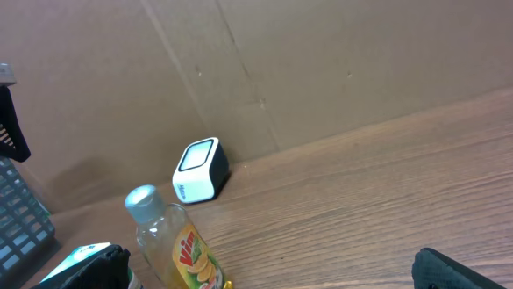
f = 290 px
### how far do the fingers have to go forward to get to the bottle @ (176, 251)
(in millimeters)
142 millimeters more.

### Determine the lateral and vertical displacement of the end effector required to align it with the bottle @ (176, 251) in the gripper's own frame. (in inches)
Go 4 inches left and 5 inches down.

